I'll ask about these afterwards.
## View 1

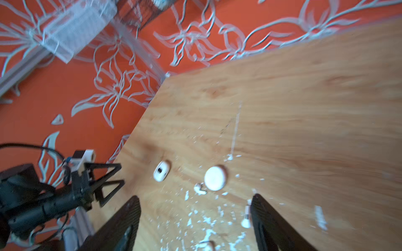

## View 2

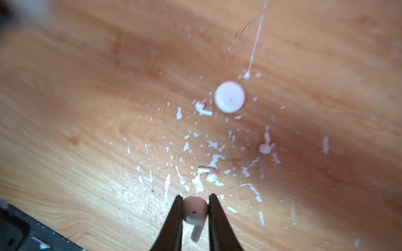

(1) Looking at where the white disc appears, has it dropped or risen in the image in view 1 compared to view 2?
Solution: Dropped
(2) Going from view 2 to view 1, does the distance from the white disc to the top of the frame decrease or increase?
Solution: Increase
